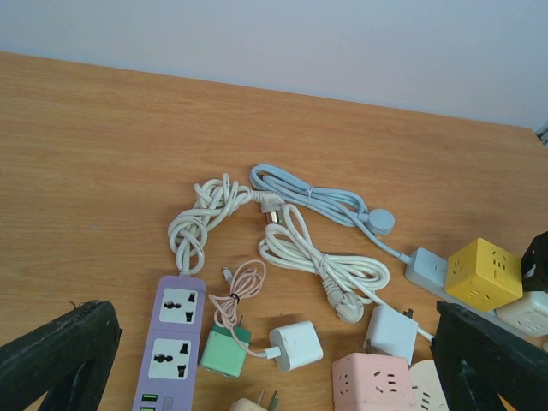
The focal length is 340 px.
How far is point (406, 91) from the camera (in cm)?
67.2
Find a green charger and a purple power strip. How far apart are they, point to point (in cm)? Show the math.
Green charger: at (223, 357), depth ≈ 32.1 cm
Purple power strip: at (169, 359), depth ≈ 30.5 cm
Offset across the image ≈ 4.8 cm
Depth offset = 32.1 - 30.5 = 1.6 cm
Distance = √(offset across the image² + depth offset²) = √(4.8² + 1.6²) = 5.1 cm
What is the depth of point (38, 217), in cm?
38.0
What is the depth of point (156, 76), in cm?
57.0
